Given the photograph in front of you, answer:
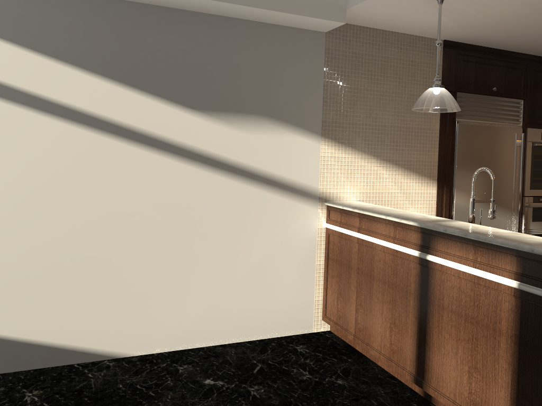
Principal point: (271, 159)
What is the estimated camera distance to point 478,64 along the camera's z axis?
454 centimetres

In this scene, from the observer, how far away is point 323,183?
387cm

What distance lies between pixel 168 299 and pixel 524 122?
390 centimetres

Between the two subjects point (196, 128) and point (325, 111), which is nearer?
point (196, 128)

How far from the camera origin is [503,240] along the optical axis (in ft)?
7.57

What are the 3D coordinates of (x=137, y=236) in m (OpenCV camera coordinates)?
(-0.94, 0.55, 3.29)

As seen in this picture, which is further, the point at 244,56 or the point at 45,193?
the point at 244,56

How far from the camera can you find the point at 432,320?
9.02ft

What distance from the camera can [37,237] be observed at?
3042mm

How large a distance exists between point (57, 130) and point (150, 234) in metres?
0.94

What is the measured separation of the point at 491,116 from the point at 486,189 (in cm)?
73

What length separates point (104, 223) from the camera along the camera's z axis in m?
3.20

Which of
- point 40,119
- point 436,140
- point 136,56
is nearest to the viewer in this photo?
point 40,119

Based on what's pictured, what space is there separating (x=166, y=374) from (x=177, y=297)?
1.75 ft

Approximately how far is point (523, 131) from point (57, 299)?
4.53m

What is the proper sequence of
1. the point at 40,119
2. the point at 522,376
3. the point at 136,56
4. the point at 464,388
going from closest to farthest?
the point at 522,376, the point at 464,388, the point at 40,119, the point at 136,56

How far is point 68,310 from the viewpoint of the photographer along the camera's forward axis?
10.3 ft

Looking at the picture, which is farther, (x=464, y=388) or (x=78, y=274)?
(x=78, y=274)

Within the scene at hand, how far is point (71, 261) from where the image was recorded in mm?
3130

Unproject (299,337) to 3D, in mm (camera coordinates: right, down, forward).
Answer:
(233, 1439, 3771)

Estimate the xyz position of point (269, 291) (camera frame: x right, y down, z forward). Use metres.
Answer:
(-0.01, 1.05, 3.71)

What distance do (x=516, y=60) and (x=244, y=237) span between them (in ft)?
10.9

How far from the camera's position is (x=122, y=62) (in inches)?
127
